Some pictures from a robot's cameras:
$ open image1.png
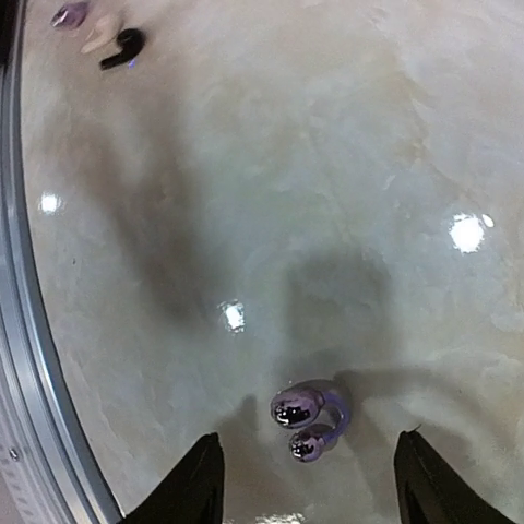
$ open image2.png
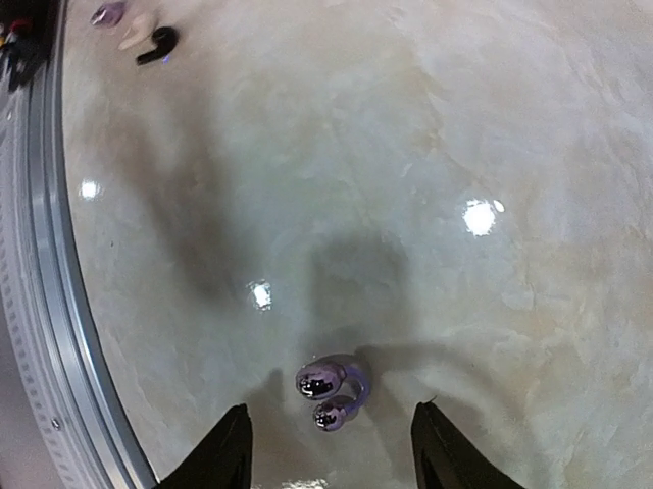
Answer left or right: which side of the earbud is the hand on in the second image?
Right
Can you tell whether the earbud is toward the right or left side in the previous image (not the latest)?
Left
